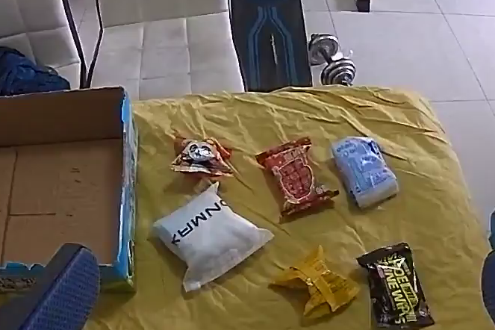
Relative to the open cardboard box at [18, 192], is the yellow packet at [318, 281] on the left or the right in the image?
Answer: right
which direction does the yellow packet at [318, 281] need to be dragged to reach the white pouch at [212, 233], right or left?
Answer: left
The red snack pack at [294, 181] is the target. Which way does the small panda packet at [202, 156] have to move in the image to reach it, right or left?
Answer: right
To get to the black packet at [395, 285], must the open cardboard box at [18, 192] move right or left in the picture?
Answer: right
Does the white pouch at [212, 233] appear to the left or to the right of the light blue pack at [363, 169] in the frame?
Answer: left
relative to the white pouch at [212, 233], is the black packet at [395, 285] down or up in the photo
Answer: down
